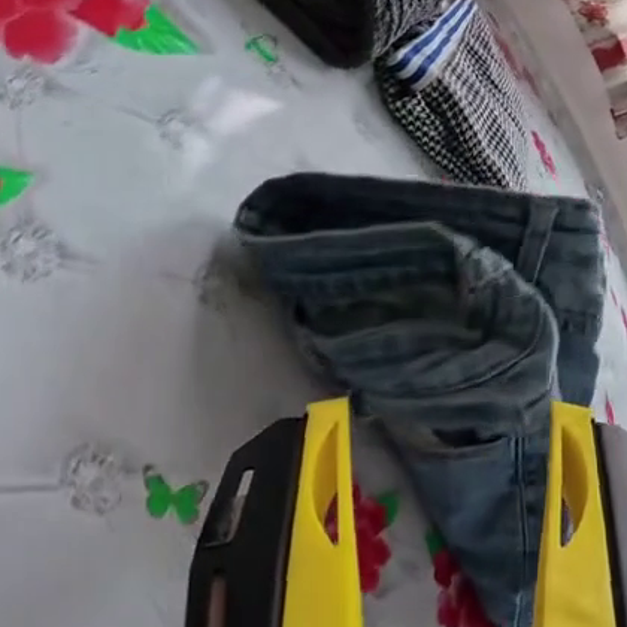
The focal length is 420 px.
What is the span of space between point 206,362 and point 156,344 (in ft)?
0.119

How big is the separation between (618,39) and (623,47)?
1.54 inches

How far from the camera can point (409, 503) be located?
1.127 feet

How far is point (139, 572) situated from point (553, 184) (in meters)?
1.374

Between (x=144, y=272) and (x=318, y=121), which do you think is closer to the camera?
(x=144, y=272)

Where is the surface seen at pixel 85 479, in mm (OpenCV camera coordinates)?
(-128, 79, 206)

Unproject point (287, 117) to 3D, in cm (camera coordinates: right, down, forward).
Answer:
(-3.6, -19.7, 41.9)

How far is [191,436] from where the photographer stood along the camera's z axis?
256 millimetres

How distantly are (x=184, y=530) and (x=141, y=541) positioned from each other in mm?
28

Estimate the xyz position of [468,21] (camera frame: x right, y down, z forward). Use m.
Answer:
(0.284, -0.684, 0.816)

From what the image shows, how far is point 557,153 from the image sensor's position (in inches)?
54.46

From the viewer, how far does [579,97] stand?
162.8 cm

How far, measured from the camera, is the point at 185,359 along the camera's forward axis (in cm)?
27.4

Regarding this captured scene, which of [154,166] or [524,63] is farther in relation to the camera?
[524,63]

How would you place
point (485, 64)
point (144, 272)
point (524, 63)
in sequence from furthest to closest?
point (524, 63), point (485, 64), point (144, 272)

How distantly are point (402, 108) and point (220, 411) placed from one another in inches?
18.34

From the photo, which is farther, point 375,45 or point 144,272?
point 375,45

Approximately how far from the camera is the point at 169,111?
0.328 metres

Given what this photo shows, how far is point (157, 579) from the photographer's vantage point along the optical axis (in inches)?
8.04

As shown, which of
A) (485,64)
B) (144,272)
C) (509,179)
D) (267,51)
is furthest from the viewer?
(485,64)

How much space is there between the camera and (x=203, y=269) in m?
0.305

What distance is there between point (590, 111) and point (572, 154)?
28.7 cm

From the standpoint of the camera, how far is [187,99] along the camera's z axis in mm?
343
